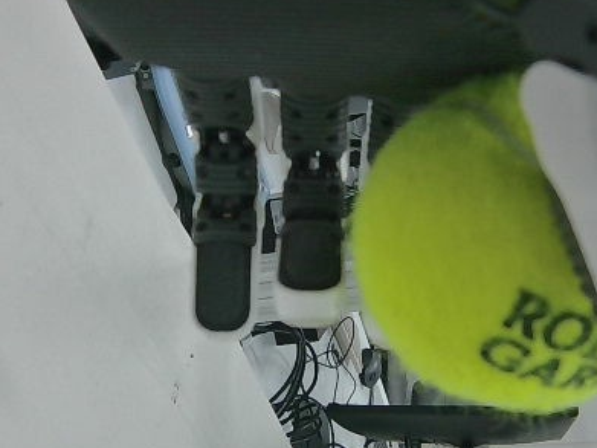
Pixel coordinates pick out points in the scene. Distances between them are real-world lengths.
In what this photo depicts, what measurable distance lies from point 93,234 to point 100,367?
0.090m

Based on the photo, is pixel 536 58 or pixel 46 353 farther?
pixel 46 353

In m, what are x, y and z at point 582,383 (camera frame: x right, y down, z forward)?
(0.046, 0.026, 0.111)

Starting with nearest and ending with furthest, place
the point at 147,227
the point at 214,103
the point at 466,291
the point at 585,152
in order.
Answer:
the point at 585,152
the point at 466,291
the point at 214,103
the point at 147,227

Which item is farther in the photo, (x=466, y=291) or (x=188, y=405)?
(x=188, y=405)

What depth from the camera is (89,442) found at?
1.509ft

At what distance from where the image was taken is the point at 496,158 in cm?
10.0

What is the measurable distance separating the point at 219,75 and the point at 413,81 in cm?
2.8

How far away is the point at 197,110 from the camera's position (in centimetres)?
17.1

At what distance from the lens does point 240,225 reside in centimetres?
20.0

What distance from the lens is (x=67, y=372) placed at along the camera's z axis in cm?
44.3

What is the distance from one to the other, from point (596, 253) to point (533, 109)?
0.019 metres

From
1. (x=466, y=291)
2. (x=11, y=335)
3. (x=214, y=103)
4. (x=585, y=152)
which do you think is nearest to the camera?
(x=585, y=152)

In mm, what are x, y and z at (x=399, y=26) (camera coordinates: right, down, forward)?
(13, -25, 91)

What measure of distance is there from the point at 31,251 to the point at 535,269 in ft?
1.214

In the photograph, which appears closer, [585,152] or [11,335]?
[585,152]

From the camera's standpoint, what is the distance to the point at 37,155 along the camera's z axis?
1.400 ft

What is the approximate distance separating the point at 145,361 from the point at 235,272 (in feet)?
1.171

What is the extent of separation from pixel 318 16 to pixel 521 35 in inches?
0.98

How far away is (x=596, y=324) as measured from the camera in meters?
0.102

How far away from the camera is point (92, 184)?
0.481m

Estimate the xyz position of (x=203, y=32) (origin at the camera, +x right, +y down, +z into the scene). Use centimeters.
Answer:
(-1.3, -2.5, 9.6)

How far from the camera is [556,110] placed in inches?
3.22
